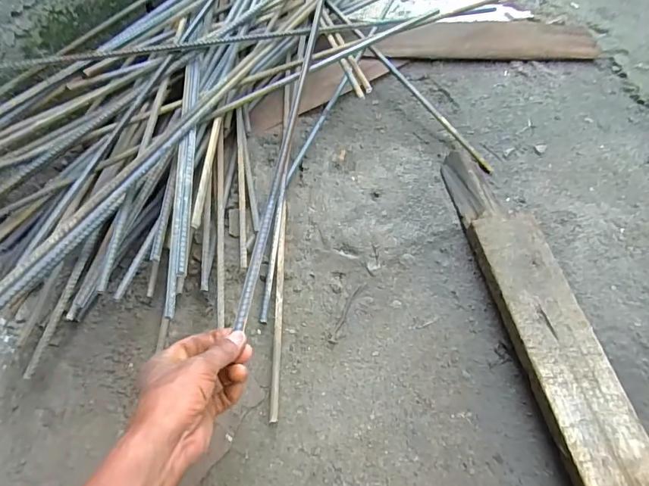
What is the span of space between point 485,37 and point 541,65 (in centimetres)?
12.8

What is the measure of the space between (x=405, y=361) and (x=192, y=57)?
0.56 m

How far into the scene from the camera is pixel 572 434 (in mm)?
506

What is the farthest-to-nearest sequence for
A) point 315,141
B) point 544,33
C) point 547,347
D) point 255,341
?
1. point 544,33
2. point 315,141
3. point 255,341
4. point 547,347

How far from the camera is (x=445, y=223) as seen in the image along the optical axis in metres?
0.69

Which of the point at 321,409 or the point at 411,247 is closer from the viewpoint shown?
the point at 321,409

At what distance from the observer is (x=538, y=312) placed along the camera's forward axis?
58.0cm

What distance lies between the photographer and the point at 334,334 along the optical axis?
623mm

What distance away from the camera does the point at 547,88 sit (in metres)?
0.85

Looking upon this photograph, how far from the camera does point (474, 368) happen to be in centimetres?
59.9

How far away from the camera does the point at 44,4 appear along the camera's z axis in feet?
2.16

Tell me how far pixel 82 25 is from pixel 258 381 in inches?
25.29

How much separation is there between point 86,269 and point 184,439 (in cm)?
36.8

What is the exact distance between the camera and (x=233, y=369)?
42.1 cm

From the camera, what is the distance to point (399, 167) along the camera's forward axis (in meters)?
0.74

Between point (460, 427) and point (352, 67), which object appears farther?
point (352, 67)

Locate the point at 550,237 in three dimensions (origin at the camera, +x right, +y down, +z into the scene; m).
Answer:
(0.350, -0.009, 0.680)

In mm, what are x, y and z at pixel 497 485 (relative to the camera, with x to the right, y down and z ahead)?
(208, 292, 528)

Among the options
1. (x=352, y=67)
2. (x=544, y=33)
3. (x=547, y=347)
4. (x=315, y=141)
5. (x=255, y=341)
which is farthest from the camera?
(x=544, y=33)

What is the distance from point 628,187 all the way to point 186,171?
2.325 feet

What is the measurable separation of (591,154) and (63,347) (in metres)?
0.89

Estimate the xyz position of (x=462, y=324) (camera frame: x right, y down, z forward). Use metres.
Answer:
(0.197, 0.117, 0.630)

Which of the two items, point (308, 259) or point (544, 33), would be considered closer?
point (308, 259)
